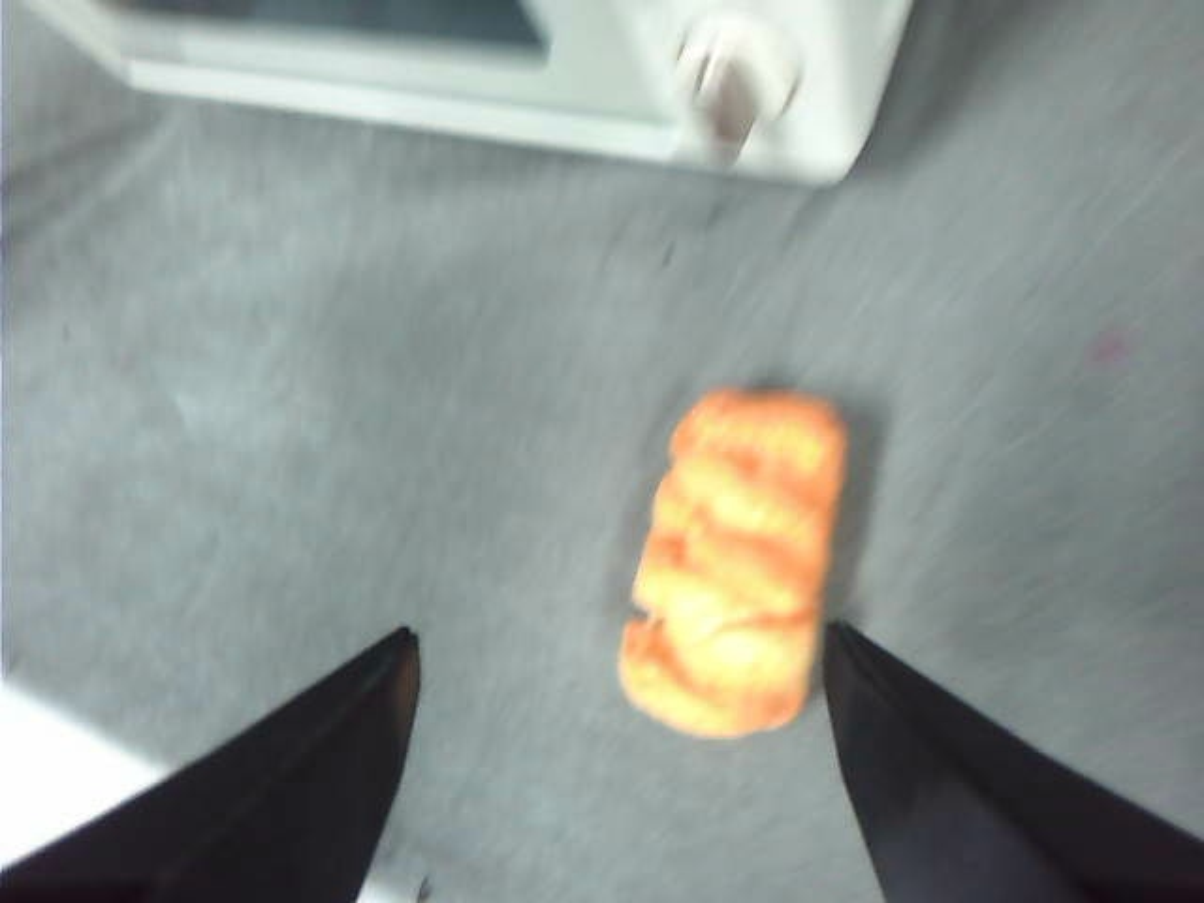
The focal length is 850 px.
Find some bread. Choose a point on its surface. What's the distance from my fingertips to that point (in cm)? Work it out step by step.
Where the fingertips would meet: pixel (623, 652), depth ≈ 12.3 cm
Bread: pixel (738, 561), depth ≈ 24.7 cm
Forward = object depth - fingertip depth = 24.7 - 12.3 = 12.4 cm
Right of the fingertips ≈ 3.4 cm
Down from the fingertips ≈ 0.3 cm
Straight-line distance = √(forward² + right² + down²) = √(12.4² + 3.4² + 0.3²) = 12.9 cm
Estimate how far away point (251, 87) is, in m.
0.401
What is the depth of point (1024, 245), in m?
0.295
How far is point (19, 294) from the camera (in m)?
0.450
